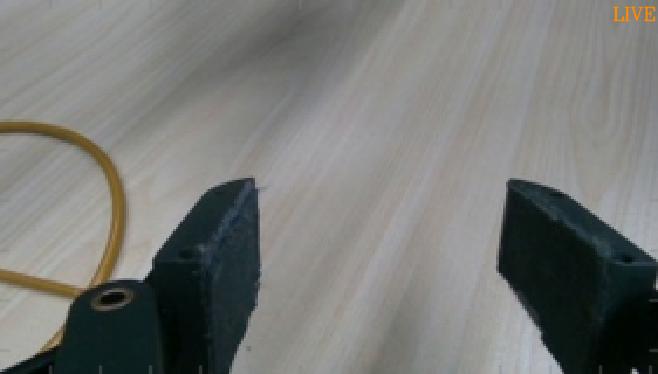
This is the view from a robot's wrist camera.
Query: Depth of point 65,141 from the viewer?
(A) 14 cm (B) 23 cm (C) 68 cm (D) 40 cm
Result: B
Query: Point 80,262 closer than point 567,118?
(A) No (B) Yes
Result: B
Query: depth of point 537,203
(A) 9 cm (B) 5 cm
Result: A
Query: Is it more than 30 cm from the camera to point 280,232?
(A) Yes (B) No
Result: B
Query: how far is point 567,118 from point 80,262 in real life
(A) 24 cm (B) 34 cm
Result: A
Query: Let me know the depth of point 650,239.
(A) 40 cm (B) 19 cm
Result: B
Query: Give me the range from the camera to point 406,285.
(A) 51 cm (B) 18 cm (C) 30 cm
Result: B
